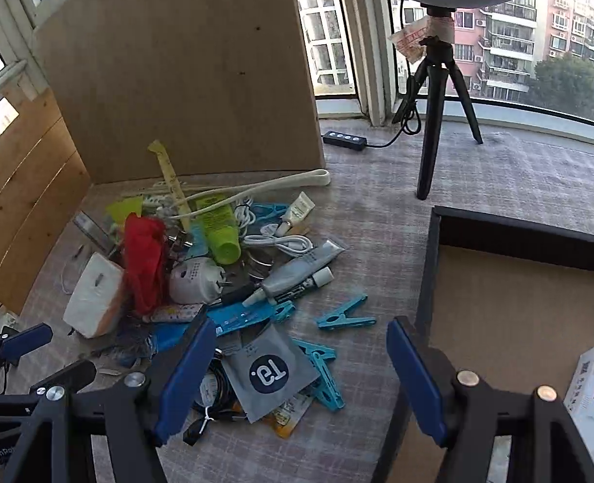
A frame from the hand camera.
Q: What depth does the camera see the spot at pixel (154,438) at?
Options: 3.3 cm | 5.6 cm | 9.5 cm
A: 5.6 cm
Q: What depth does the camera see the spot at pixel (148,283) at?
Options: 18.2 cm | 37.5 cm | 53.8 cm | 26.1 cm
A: 26.1 cm
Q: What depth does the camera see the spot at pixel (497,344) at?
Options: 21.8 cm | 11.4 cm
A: 21.8 cm
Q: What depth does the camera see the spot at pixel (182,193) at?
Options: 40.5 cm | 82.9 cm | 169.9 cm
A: 40.5 cm
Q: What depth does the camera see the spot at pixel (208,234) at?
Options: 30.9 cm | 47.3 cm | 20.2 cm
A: 30.9 cm
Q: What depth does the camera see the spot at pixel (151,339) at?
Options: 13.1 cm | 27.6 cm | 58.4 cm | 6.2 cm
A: 27.6 cm
